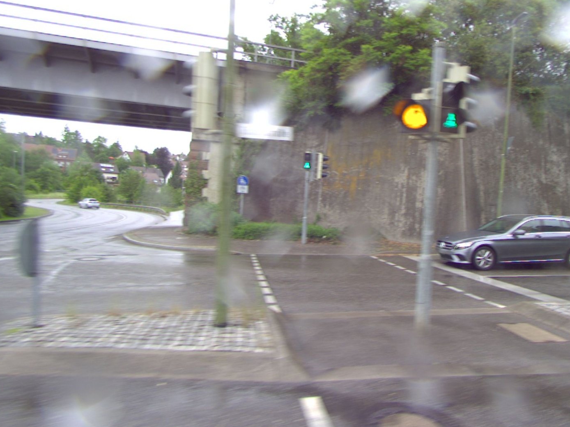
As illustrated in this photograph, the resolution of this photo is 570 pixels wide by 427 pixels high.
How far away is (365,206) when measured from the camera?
15.9 metres

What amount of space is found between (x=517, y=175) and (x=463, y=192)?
2.52 meters

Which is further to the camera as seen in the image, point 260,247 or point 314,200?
point 314,200

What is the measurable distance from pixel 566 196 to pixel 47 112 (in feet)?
90.6

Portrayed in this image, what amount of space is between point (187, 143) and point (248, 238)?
700 cm

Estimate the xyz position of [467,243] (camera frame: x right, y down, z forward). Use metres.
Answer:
(4.88, 0.77, 10.43)

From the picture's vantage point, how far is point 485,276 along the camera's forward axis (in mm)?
8807

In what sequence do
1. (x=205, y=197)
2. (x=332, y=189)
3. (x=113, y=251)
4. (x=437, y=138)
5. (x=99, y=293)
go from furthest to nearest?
(x=205, y=197)
(x=332, y=189)
(x=113, y=251)
(x=99, y=293)
(x=437, y=138)

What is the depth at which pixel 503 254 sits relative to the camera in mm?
10428

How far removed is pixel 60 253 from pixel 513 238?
13052mm

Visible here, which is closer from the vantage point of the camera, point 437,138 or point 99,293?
point 437,138

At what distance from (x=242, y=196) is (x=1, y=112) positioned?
19.0 m

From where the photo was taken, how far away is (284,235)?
1547 centimetres

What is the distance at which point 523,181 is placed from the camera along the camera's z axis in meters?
15.0

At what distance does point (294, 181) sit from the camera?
698 inches

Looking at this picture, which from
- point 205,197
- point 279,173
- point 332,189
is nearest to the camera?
point 332,189

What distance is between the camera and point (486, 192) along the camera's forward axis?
1466cm

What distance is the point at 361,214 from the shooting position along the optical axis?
15952mm

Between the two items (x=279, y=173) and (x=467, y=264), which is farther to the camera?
(x=279, y=173)

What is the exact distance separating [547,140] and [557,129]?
0.67 meters

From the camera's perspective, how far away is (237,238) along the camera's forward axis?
16165 millimetres

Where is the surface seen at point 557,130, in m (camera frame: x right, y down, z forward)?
(11.02, -3.24, 15.64)

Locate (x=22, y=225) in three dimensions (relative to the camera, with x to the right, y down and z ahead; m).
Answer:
(-2.64, 0.12, 4.30)
